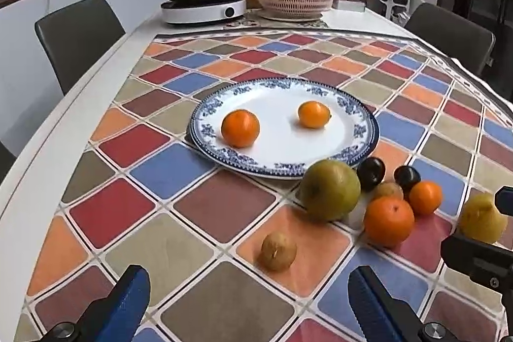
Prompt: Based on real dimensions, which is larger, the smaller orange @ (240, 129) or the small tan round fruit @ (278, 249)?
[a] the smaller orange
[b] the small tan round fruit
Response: [a] the smaller orange

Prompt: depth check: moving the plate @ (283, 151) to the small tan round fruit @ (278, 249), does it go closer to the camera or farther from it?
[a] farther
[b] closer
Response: [b] closer

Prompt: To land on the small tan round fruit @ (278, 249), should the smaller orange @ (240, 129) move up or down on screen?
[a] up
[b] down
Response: [b] down

